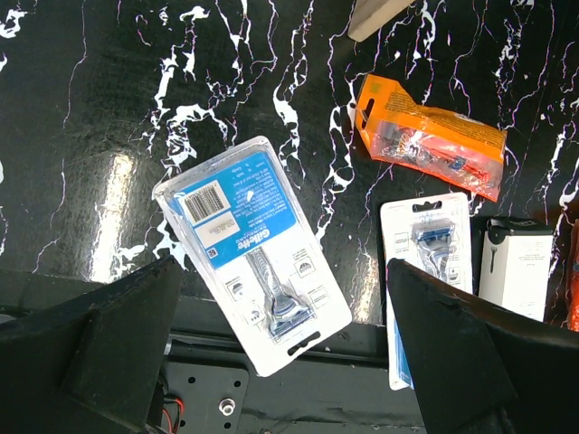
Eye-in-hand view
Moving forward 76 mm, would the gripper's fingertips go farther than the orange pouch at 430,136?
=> No.
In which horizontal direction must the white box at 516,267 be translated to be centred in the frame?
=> left
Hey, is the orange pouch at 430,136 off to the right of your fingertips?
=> Yes.
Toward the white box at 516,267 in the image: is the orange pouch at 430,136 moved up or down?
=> down
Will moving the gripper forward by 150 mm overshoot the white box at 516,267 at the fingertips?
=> Yes.
